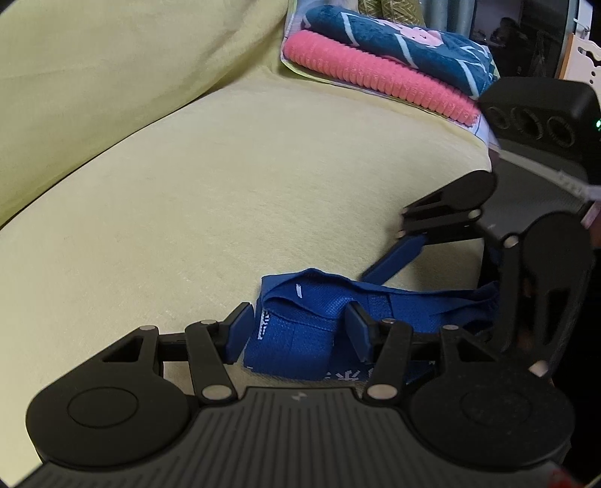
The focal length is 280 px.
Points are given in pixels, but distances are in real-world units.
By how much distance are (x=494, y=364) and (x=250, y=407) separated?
0.070 meters

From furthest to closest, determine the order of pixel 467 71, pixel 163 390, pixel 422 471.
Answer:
pixel 467 71 > pixel 163 390 > pixel 422 471

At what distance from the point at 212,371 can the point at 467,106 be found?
2.816 ft

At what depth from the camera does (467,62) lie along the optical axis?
1.875 feet

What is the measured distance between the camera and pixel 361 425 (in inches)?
2.10

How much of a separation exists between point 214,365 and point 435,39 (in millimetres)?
1103

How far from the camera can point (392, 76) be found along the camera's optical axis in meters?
0.673

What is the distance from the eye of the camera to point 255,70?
2.672 ft

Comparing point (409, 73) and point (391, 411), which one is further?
point (409, 73)

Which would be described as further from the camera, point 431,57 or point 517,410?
point 431,57

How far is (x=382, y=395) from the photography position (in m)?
0.063

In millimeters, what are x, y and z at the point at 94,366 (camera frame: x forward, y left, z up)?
(62, 63, -33)

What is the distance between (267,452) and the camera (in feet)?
0.152

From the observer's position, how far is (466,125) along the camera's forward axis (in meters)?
0.671

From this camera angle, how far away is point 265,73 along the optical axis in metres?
0.828

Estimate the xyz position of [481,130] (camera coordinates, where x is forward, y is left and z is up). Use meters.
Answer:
(0.676, -0.531, 0.378)

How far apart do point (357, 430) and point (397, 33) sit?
95.6cm

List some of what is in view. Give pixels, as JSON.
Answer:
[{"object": "yellow sofa cushion", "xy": [225, 207]}]
